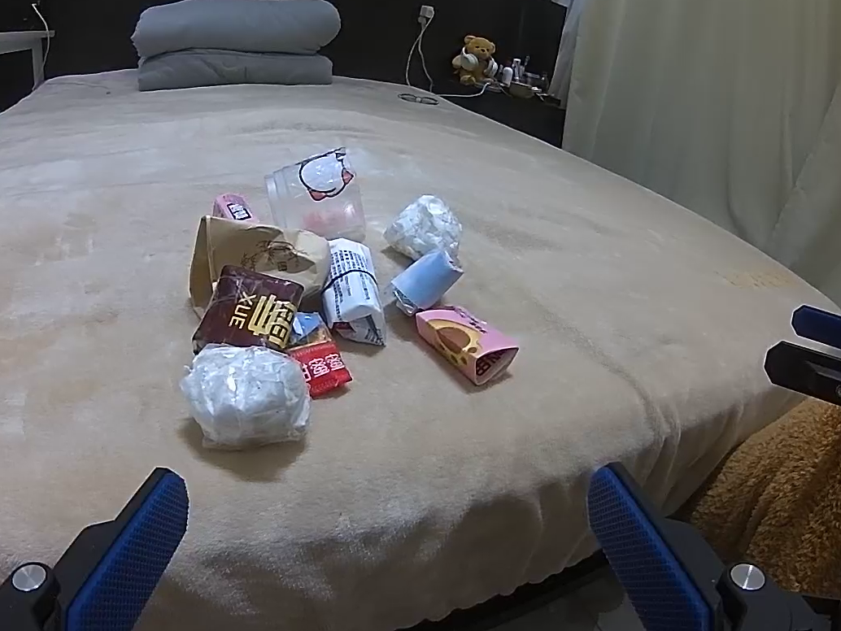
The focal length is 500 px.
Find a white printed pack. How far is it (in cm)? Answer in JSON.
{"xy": [354, 293], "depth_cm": 32.3}
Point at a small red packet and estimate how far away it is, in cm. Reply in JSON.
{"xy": [321, 368], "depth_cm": 28.8}
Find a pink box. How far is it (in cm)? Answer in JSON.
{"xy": [468, 344], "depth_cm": 31.3}
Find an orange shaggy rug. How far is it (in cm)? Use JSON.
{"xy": [795, 525], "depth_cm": 28.3}
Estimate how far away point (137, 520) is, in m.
0.092
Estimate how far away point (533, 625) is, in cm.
63.1
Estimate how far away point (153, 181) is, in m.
0.489
